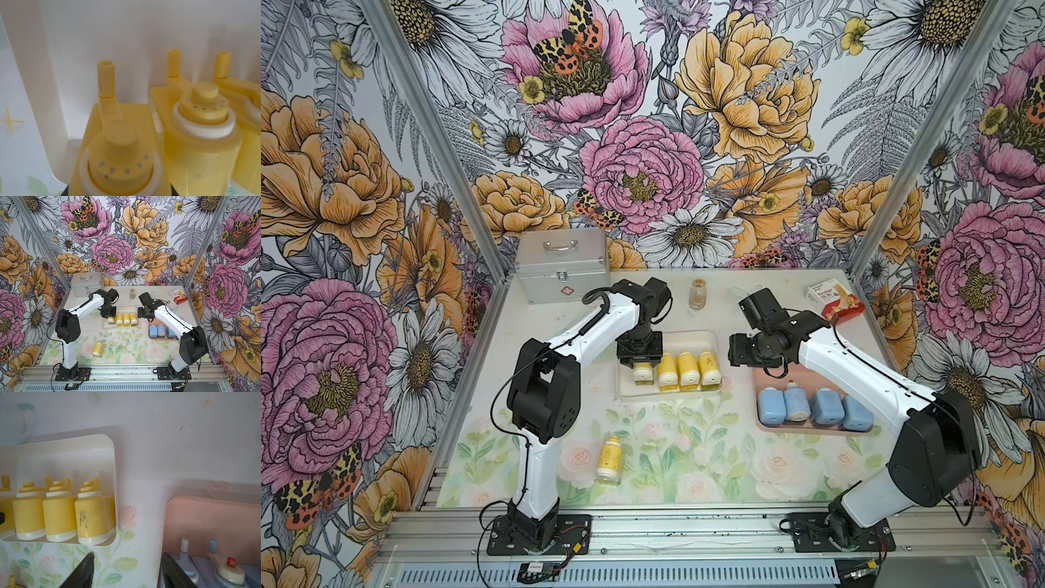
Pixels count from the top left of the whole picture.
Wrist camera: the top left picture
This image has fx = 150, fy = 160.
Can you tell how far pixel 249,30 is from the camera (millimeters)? Roughly 149 mm.
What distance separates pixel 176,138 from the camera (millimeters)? Roughly 90 mm.
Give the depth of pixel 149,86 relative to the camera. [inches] Roughly 6.3 in.
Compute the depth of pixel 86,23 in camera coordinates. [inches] Roughly 5.3 in.
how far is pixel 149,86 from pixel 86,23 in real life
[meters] Roughly 0.083 m.
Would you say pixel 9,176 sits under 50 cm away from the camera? Yes.
